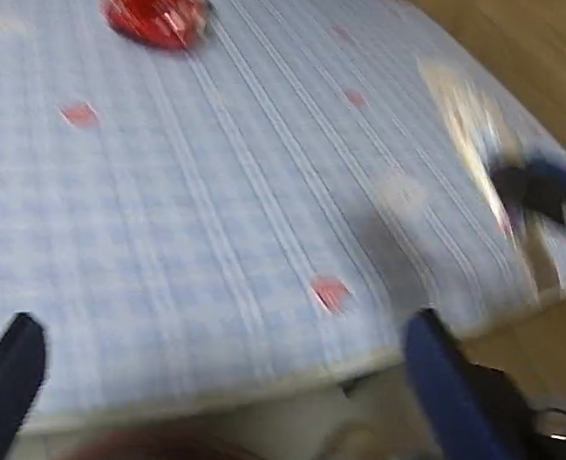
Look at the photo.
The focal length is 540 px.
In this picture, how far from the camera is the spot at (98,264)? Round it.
30 centimeters.
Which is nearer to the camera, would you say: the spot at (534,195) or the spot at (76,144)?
The spot at (534,195).
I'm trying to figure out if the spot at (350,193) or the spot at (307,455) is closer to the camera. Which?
The spot at (350,193).
